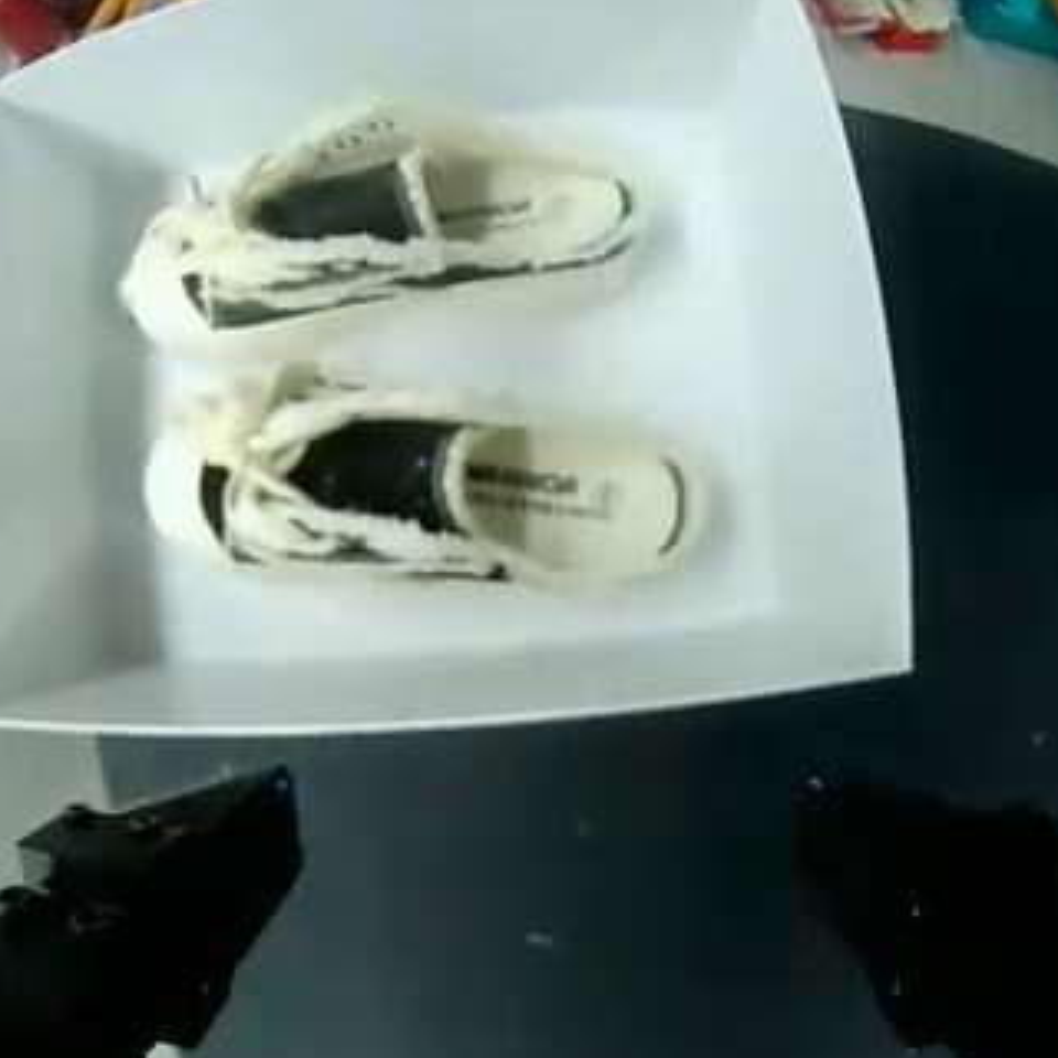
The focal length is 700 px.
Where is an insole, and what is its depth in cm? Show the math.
Location: (580, 500)
Endpoints: (576, 431), (576, 570)
Size in the image = 570 − 431 = 139 px
Physical size ≈ 6.2 cm
Depth = focal length × physical size / size in the image = 700 × 6.2 / 139 = 31.2 cm
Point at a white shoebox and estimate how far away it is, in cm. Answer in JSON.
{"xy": [652, 54], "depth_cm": 28.2}
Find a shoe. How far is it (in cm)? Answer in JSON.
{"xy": [315, 477], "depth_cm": 28.2}
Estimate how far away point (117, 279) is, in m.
0.323
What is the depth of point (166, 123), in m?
0.281
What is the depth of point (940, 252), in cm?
34.6
